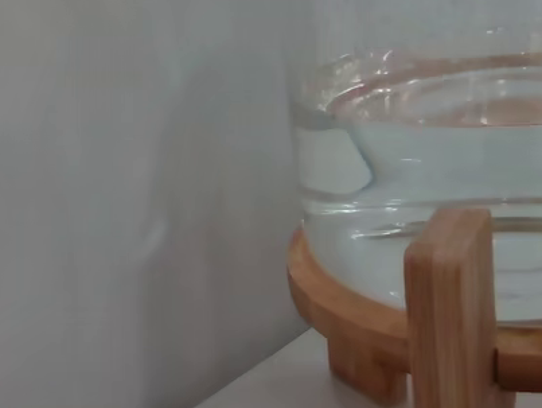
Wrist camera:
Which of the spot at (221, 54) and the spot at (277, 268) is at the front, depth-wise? the spot at (221, 54)
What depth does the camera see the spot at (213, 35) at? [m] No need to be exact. 0.37 meters
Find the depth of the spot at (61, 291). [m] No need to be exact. 0.34 meters
